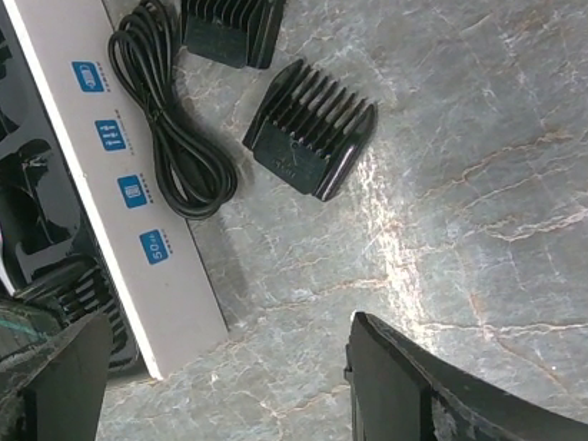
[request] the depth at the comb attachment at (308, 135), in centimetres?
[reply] 24.3 centimetres
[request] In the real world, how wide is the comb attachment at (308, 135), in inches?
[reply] 1.9 inches
